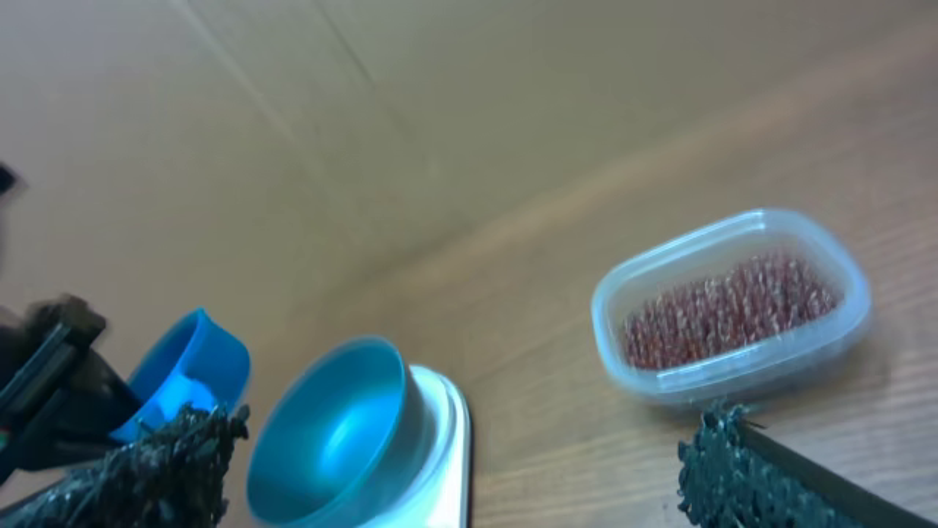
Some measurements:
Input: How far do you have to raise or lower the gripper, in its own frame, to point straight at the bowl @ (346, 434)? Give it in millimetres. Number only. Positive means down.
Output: 273
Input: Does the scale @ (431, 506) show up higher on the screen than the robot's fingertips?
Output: no
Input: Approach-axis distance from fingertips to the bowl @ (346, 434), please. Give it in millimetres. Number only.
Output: 276
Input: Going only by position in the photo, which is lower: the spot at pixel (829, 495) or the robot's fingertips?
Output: the spot at pixel (829, 495)
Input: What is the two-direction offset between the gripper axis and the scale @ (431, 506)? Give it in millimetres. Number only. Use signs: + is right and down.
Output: -28, 262
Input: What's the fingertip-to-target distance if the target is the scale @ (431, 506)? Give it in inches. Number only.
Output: 13
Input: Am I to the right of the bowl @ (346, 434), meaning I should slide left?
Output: yes
